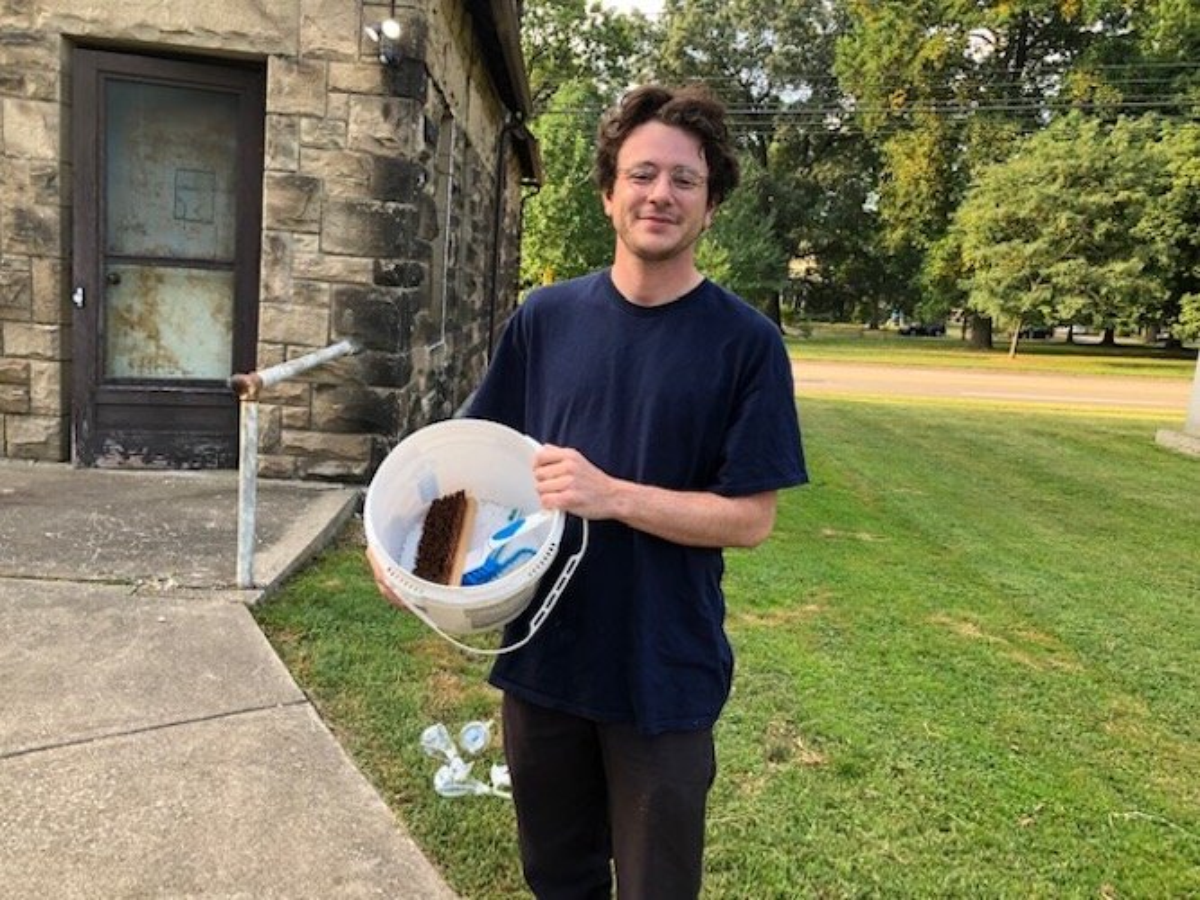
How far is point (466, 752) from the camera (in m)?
2.789
